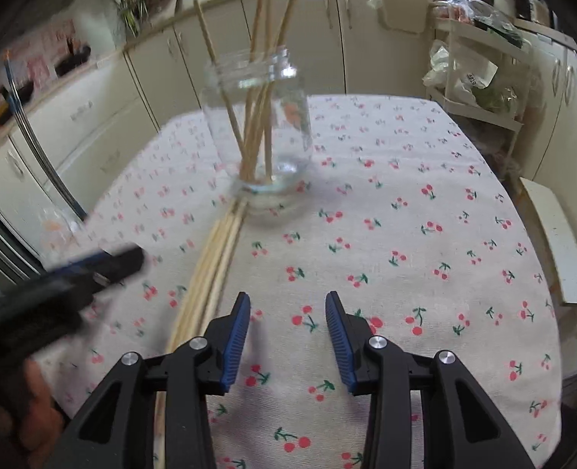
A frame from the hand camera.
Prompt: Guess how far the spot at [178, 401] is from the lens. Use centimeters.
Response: About 4.8 centimeters from the camera.

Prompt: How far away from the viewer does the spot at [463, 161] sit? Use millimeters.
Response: Close to 195 millimeters.

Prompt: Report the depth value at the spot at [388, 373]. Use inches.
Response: I'd say 2.4 inches.

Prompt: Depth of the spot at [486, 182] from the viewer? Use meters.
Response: Approximately 0.171 meters.

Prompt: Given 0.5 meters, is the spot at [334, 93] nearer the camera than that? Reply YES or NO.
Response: NO

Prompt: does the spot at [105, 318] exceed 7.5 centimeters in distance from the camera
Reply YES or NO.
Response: YES

